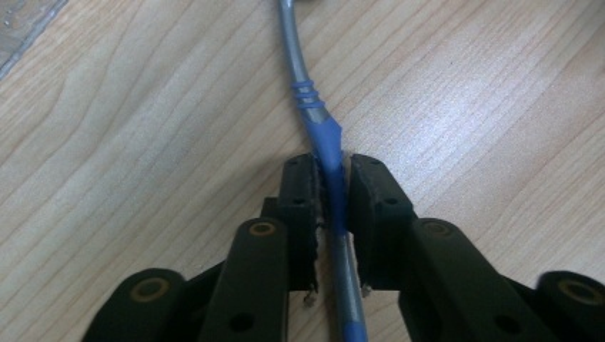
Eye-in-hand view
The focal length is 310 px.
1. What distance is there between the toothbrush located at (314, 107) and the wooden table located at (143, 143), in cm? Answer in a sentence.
Taking depth into account, the toothbrush located at (314, 107) and the wooden table located at (143, 143) are 6.1cm apart.
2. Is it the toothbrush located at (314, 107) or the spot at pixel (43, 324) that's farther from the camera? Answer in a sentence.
Of the two, the toothbrush located at (314, 107) and the spot at pixel (43, 324), the farther is the spot at pixel (43, 324).
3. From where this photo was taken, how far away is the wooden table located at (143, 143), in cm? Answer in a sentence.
The depth of the wooden table located at (143, 143) is 10.5cm.
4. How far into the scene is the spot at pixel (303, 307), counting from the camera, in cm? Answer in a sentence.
Seen from the camera, the spot at pixel (303, 307) lies at a depth of 11.4cm.
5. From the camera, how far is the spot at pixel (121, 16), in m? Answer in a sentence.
The distance from the camera to the spot at pixel (121, 16) is 0.101m.
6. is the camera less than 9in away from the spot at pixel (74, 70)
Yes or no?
Yes.
